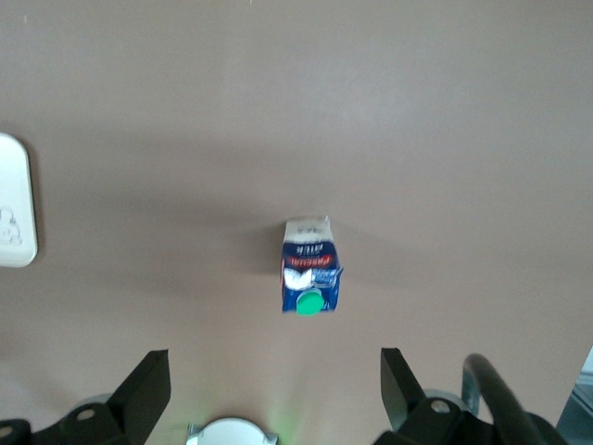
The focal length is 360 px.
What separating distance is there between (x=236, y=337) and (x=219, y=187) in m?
0.285

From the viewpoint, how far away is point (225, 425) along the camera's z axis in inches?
27.91

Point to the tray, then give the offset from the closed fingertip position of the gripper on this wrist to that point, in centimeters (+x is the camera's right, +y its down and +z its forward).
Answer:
[14, 204], offset (-45.2, -9.2, 41.4)

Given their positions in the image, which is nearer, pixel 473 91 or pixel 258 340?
pixel 473 91

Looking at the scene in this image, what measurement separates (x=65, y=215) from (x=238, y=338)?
367 mm

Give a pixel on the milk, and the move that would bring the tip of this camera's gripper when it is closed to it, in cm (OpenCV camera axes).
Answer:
(310, 267), offset (2.6, -0.6, 27.8)

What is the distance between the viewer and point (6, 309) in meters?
0.640

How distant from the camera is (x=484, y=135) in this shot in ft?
1.875

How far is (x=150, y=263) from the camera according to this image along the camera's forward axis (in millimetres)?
622

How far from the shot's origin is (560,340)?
27.12 inches

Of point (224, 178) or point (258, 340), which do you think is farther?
point (258, 340)

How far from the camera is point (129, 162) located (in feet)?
1.871

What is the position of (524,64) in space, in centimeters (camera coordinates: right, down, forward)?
(34.5, -24.3, 54.2)

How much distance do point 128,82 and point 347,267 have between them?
1.507 ft

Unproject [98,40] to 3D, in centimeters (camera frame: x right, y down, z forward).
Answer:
(-29.2, -26.8, 51.9)

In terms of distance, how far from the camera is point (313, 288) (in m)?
0.434

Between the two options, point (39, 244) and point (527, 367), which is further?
point (527, 367)

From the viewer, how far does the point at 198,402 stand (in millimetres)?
712

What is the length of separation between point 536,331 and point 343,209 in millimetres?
452
